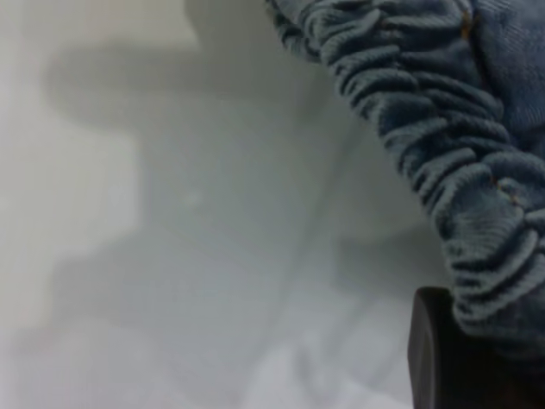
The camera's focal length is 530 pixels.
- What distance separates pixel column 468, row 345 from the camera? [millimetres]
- It's 99 millimetres away.
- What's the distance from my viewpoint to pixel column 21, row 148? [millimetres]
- Looks like 194 millimetres.
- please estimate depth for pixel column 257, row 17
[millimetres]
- I'd estimate 206 millimetres.
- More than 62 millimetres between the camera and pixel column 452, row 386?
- Yes.
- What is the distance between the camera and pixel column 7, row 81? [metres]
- It's about 0.189 metres away.
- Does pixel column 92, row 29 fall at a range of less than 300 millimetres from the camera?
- Yes.
